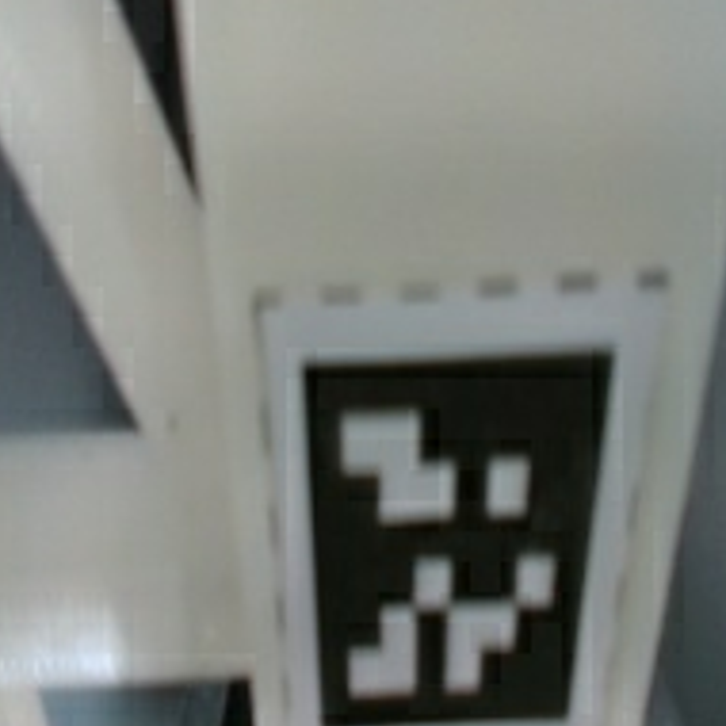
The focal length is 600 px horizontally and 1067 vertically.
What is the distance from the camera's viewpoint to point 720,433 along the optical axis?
0.458 feet

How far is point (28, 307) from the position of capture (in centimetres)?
12.6

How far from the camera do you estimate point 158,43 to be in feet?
0.383

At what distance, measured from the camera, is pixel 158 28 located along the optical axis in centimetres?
11.6

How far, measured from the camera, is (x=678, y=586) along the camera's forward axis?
0.483ft

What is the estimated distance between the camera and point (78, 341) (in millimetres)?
128

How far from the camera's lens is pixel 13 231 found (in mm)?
123

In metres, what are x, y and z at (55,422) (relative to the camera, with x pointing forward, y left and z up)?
(0.131, 0.065, -0.007)

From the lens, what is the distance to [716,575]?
0.147m

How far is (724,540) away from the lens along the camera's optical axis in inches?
5.72

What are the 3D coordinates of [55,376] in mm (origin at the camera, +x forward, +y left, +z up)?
(129, 64, -2)

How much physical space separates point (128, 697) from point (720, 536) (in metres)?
0.144

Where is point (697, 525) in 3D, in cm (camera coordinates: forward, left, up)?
(14.4, -8.1, -2.2)
